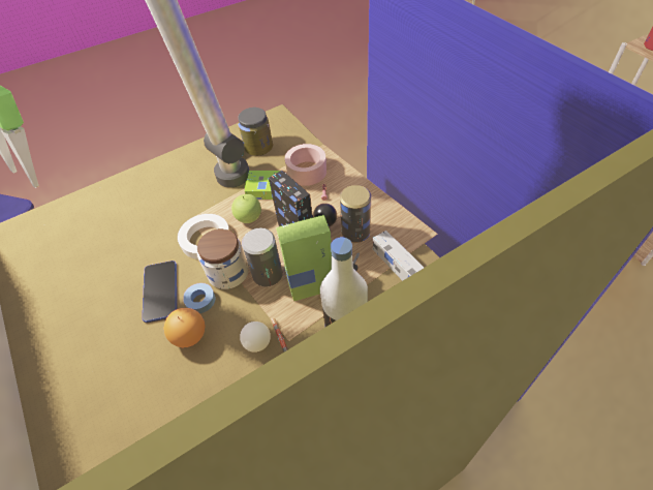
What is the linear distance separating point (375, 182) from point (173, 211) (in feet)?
2.98

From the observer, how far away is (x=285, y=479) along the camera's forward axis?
0.38 m

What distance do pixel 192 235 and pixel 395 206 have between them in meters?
0.48

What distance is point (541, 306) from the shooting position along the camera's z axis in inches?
19.49

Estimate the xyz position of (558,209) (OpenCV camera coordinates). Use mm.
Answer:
(166, -26, 328)

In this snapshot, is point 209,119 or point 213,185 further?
point 213,185

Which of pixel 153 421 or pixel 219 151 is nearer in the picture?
pixel 153 421

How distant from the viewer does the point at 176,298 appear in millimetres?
957

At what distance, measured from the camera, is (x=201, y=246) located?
2.995ft

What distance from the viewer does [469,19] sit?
103.6cm

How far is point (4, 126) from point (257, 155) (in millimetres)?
613

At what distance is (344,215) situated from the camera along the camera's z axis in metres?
0.97

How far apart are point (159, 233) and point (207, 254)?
0.25 metres

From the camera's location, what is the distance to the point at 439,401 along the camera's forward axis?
0.53 meters

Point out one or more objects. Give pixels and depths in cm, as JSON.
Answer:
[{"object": "box", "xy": [306, 255], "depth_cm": 83.7}, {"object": "can", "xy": [262, 256], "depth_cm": 88.3}]

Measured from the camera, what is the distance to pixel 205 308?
93.3 centimetres

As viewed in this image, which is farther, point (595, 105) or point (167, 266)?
point (167, 266)

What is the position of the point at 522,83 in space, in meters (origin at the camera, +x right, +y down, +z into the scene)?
(0.425, -0.351, 0.994)
